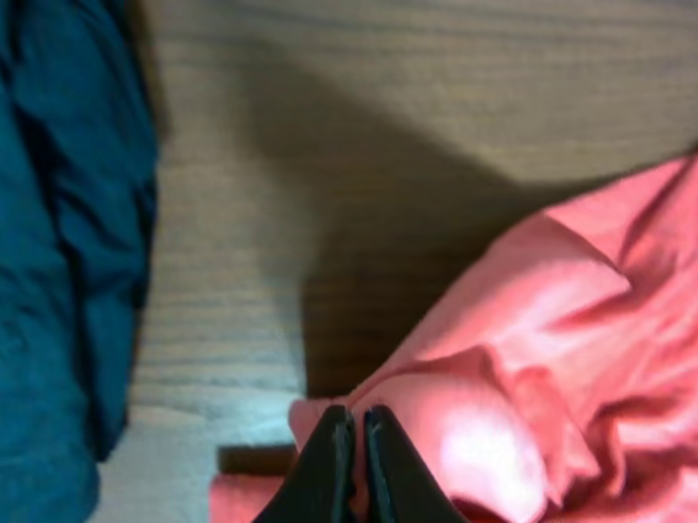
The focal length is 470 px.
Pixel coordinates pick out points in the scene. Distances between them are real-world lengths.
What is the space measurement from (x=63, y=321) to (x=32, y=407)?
0.036 metres

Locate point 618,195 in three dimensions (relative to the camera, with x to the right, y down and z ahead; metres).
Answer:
(0.161, -0.039, 0.276)

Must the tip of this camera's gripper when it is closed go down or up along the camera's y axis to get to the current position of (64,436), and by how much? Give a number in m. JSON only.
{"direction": "down", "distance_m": 0.040}

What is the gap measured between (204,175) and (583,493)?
282 millimetres

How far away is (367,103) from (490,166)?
80 millimetres

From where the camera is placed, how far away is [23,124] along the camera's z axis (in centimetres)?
18.8

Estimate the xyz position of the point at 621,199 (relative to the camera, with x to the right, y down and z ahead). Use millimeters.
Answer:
(162, -37, 276)

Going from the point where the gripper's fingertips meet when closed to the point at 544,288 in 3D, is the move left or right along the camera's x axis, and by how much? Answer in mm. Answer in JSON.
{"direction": "right", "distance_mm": 99}

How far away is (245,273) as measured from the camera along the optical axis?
26.4 cm

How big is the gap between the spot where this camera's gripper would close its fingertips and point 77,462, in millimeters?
171

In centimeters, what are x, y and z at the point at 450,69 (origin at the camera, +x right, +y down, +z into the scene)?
(5.8, -11.1, 27.0)

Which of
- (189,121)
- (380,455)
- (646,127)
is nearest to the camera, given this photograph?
(380,455)

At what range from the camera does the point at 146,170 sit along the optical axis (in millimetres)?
231

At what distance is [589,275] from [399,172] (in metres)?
0.117

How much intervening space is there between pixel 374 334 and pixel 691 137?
0.231 meters

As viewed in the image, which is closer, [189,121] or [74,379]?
[74,379]

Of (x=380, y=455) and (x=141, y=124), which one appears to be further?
(x=141, y=124)

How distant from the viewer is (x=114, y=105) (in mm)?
206

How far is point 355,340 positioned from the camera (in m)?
0.271

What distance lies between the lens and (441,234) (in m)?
0.273

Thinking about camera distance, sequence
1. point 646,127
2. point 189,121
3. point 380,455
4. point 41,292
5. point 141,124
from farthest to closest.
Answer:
point 646,127 → point 189,121 → point 141,124 → point 41,292 → point 380,455

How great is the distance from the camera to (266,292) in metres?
0.265

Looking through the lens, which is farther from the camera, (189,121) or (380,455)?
(189,121)

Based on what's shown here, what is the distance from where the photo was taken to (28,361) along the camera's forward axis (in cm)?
19.0

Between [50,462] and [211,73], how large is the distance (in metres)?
0.203

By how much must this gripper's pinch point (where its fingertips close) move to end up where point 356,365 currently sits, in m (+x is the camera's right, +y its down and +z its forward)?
(0.003, 0.026, 0.176)

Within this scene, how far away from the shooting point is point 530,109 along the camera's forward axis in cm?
27.5
